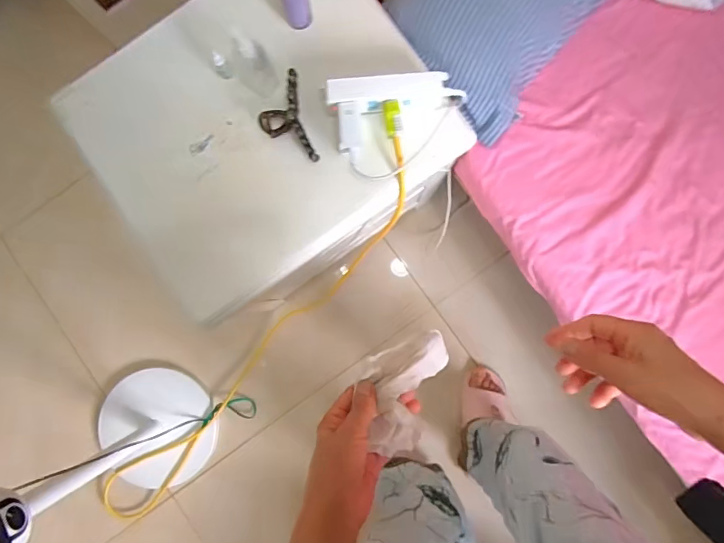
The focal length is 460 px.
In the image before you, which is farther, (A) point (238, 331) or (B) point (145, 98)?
(A) point (238, 331)

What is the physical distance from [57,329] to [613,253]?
113.2cm

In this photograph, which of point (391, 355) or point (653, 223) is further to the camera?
point (653, 223)

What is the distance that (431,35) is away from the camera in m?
0.67

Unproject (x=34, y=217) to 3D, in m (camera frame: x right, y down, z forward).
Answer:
(-0.784, -0.130, 1.085)

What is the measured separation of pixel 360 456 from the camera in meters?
0.39

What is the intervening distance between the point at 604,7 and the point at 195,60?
64.8cm

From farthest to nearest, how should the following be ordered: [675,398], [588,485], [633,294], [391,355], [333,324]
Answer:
[333,324] → [633,294] → [588,485] → [391,355] → [675,398]

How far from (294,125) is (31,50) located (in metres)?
1.00

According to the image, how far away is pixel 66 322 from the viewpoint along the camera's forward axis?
1.03 metres

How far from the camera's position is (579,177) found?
0.72 metres

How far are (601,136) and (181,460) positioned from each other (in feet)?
3.51

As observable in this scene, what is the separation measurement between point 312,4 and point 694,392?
633mm

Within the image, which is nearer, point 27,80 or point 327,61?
point 327,61

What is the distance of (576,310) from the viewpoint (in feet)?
2.41

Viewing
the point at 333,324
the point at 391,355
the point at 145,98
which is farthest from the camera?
the point at 333,324

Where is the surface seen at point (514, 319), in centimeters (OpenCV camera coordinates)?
(35.3, 11.0, 106.2)

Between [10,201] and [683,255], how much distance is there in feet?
4.61

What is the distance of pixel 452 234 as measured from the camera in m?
1.05

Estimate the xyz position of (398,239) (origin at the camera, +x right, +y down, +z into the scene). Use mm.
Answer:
(84, -75, 1061)

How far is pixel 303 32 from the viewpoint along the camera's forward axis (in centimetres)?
64.0

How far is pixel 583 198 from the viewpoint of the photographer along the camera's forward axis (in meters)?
0.72

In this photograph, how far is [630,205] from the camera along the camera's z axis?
721mm
